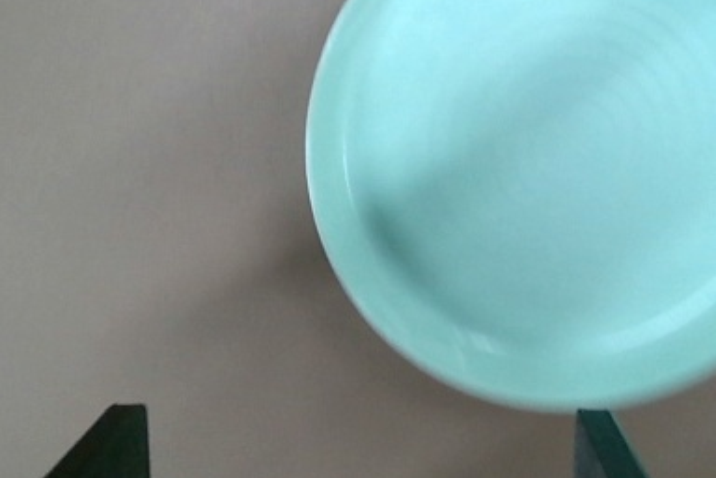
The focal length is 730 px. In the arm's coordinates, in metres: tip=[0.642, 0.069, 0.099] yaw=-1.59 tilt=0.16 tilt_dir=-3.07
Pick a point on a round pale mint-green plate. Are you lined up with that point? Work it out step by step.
Round pale mint-green plate: at (586, 114)
Spot straight below the gripper: (374, 273)
Error right in the picture ≈ 0.073 m
Error up in the picture ≈ 0.051 m
Picture right, in the arm's axes = (cos(yaw), sin(yaw)) = (cos(-1.59), sin(-1.59)) = (-0.019, -1.000)
Picture up, in the arm's axes = (-sin(yaw), cos(yaw)) = (1.000, -0.019)
Move = error right × picture right + error up × picture up = 0.073 × (-0.019, -1.000) + 0.051 × (1.000, -0.019) = (0.050, -0.074) m
Target = tip + move = (0.642, 0.069) + (0.050, -0.074) = (0.692, -0.005) m
Length of the move = √(0.050² + (-0.074)²) = 0.089 m
Lined up (within 0.02 m)? 0.089 ≥ 0.02, so no
